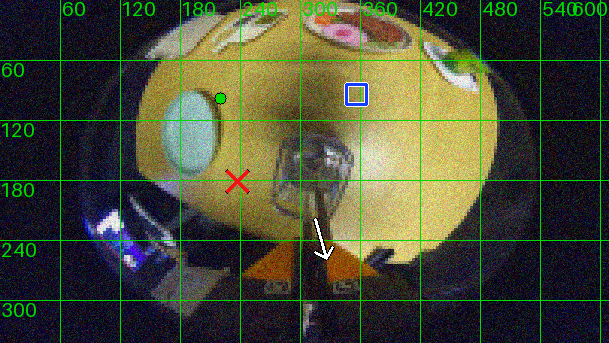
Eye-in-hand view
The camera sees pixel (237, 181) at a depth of 29.6 centimetres.
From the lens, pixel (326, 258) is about 9.8 centimetres away.
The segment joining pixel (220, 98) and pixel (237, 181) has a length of 19.7 centimetres.
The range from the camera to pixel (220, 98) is 23.0 centimetres.
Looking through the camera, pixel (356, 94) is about 20.4 centimetres away.
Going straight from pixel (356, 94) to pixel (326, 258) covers 24.9 centimetres.
